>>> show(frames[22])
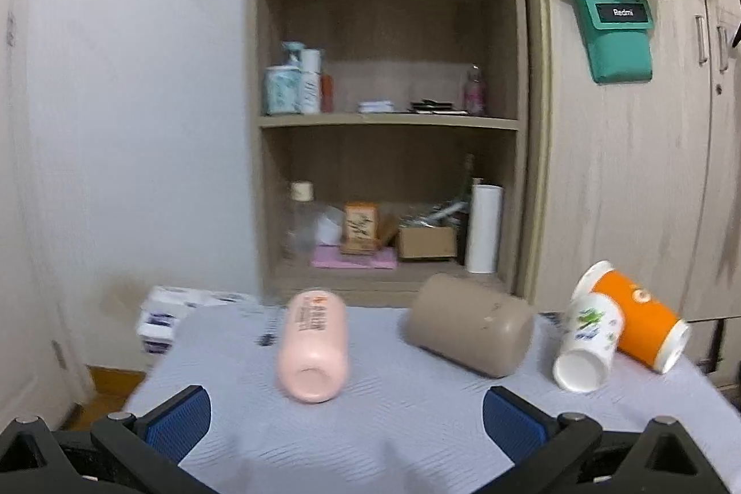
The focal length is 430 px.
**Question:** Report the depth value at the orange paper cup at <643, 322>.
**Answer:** It's 36.3 cm away.

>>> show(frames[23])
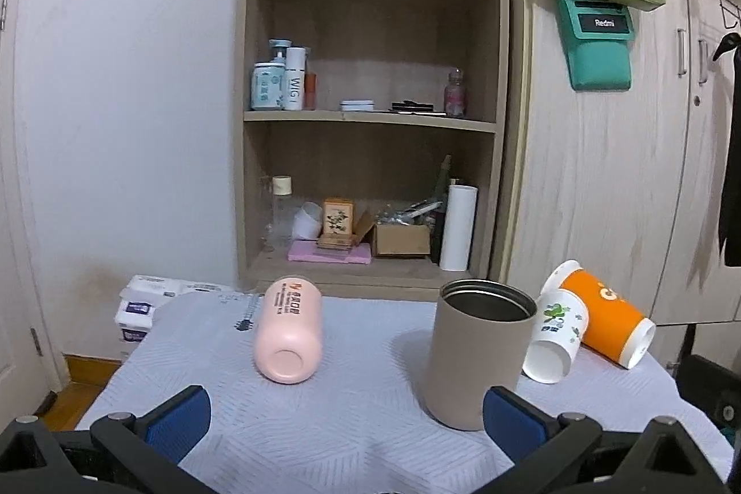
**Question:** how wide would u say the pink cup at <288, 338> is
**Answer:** It's about 5.8 cm across.

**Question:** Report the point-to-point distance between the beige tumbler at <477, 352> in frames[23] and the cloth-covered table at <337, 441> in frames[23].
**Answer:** The distance is about 12.1 cm.

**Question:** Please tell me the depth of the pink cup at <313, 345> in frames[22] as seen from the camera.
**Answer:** It's 33.4 cm away.

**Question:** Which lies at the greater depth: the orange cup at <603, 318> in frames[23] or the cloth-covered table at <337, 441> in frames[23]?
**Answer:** I think the orange cup.

